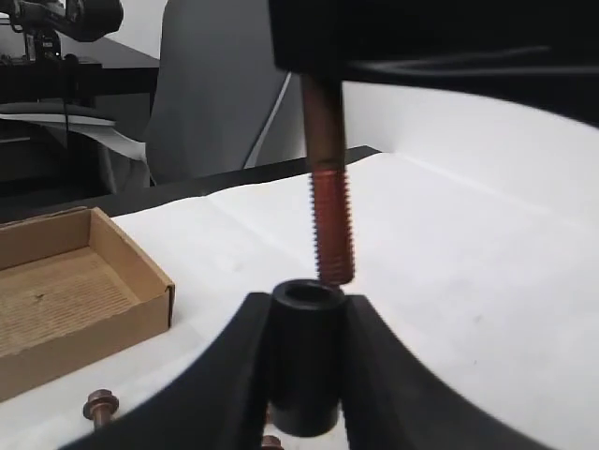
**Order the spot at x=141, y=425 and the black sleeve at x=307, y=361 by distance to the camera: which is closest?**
the spot at x=141, y=425

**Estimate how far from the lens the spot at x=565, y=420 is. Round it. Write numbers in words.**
thirty-two centimetres

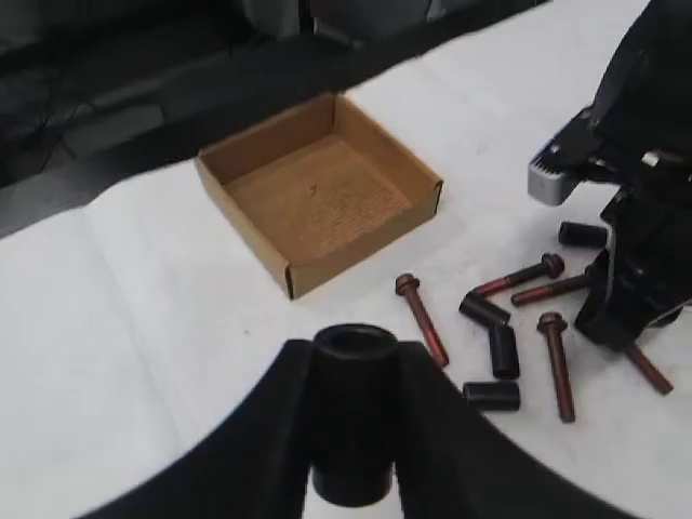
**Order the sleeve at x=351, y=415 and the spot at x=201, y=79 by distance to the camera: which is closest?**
the sleeve at x=351, y=415

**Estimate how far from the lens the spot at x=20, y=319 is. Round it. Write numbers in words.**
forty-one centimetres

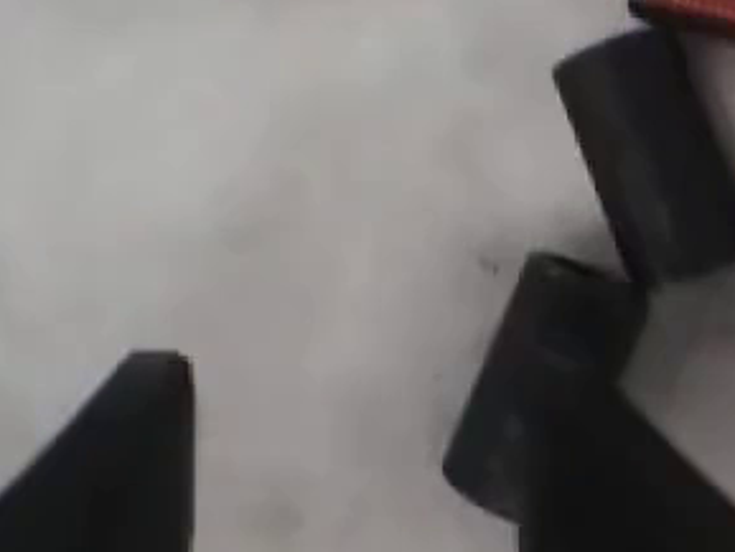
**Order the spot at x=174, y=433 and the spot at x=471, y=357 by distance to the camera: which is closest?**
the spot at x=174, y=433

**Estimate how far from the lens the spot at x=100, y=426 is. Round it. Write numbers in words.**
ten centimetres

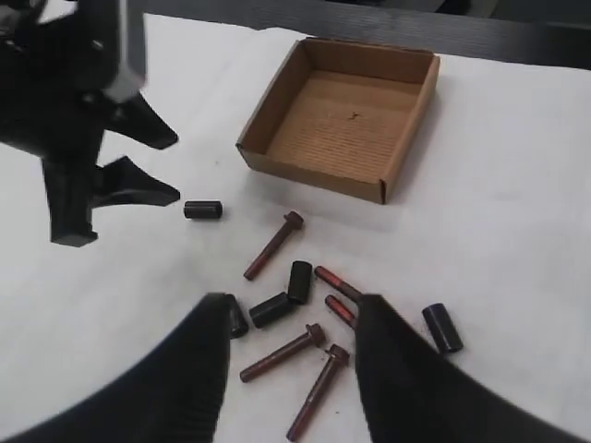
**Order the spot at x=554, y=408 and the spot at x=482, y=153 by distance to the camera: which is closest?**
the spot at x=554, y=408

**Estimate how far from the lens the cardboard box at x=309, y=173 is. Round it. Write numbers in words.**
forty-two centimetres

